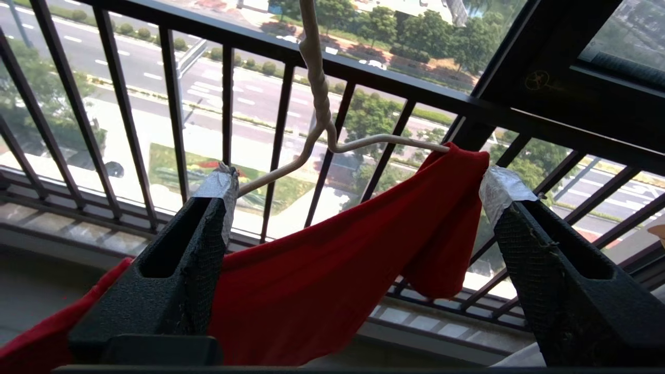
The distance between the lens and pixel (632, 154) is 25.3 inches.
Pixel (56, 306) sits 47.3 inches from the camera.
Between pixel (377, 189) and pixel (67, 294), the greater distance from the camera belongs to pixel (67, 294).
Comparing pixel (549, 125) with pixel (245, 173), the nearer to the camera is pixel (549, 125).
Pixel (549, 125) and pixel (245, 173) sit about 29.0 inches from each other.
